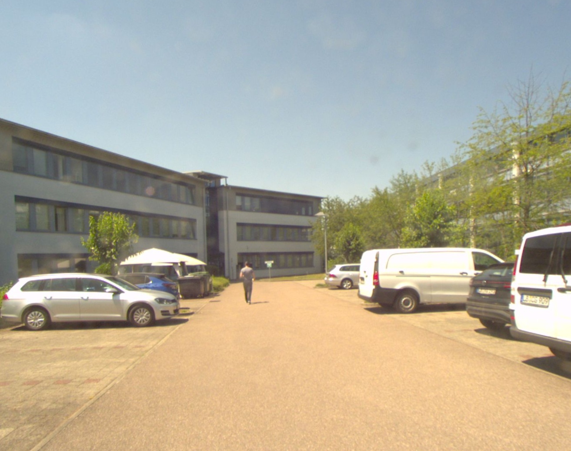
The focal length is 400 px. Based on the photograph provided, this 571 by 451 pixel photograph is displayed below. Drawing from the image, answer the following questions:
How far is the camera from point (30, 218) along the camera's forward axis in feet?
75.1

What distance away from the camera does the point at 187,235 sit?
36.7 meters

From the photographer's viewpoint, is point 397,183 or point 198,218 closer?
point 397,183

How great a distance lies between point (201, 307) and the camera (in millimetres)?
16396

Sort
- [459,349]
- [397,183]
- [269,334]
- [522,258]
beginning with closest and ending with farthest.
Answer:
[522,258], [459,349], [269,334], [397,183]

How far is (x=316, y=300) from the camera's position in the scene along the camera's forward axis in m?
17.0

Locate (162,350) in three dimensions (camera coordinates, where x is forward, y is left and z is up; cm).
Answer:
(790, 252, -257)

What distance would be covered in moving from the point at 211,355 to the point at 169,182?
29389 mm

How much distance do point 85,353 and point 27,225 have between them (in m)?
18.4

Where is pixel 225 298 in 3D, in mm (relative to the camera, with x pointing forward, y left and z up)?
(20182, 3083, -3783)

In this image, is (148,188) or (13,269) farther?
(148,188)

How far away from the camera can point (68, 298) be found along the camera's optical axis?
33.3 feet

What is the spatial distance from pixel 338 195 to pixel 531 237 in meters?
23.1

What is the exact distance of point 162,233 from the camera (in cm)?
3335

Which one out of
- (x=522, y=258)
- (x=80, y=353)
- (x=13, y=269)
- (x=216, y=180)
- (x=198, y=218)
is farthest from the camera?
(x=216, y=180)

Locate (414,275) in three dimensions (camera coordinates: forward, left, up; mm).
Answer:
(11137, -3651, -1433)

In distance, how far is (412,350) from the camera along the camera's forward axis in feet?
23.0

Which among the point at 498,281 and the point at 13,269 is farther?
the point at 13,269

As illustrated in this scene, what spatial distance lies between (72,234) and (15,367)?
2031 cm

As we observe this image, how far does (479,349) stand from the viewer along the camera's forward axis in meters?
6.92

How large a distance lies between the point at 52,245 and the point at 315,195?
32326 mm

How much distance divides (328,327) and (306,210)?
1607 inches

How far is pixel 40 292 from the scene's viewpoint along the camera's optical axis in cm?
1022
